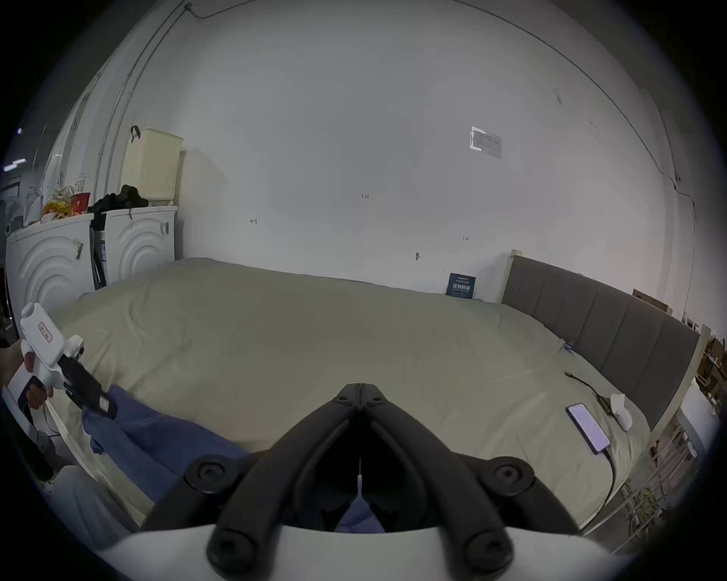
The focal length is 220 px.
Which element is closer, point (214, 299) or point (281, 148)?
point (214, 299)

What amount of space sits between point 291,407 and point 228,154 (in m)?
1.47

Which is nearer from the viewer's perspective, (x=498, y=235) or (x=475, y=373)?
(x=475, y=373)

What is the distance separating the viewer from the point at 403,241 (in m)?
1.16

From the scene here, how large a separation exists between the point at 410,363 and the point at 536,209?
54.10 inches

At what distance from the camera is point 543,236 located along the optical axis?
1100 millimetres

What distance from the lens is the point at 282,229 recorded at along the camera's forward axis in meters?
1.15

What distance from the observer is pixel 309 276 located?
110.1cm

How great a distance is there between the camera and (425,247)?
1162 millimetres

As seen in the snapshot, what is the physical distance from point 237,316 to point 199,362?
0.741ft

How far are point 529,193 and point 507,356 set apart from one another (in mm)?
1164

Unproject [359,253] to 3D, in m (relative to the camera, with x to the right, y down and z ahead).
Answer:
(-0.023, -0.206, 1.177)

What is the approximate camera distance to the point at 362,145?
3.308 feet

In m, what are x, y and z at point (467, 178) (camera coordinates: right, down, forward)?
(0.594, -0.646, 1.039)

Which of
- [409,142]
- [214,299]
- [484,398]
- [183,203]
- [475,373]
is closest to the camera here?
[484,398]

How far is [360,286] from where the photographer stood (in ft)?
3.52

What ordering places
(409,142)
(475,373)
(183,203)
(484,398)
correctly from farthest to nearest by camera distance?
(183,203), (409,142), (475,373), (484,398)

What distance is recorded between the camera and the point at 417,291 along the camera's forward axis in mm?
1223

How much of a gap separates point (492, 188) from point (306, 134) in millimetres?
1129

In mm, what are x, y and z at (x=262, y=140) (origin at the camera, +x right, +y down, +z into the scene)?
(-609, -904, 993)

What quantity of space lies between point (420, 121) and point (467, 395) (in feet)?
4.33

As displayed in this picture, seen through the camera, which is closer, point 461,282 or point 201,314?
point 201,314

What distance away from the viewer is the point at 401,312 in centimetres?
79.2
